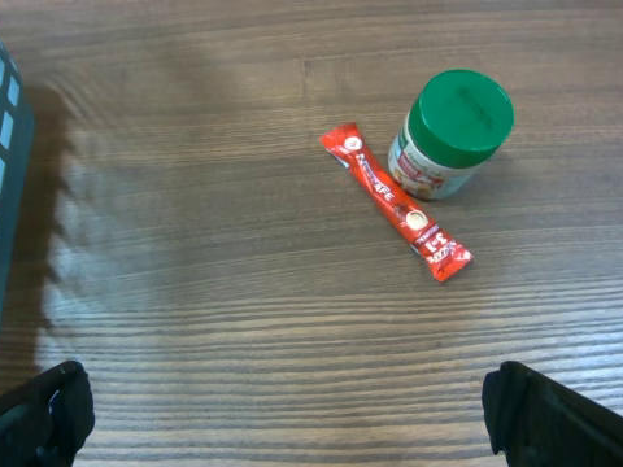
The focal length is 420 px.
[INFO] pixel (146,214) distance from pixel (108,319) (cm): 8.6
[INFO] distance between pixel (5,129) and pixel (171,439) (cm): 25.2
[INFO] pixel (5,129) camera depth (cm): 29.4
[INFO] pixel (7,404) observed depth (cm): 6.9
[INFO] pixel (269,134) depth estimate (cm): 36.7
[INFO] viewer distance to pixel (531,359) (cm): 32.2
[INFO] sensor-to-pixel (108,319) distance (cm): 30.8
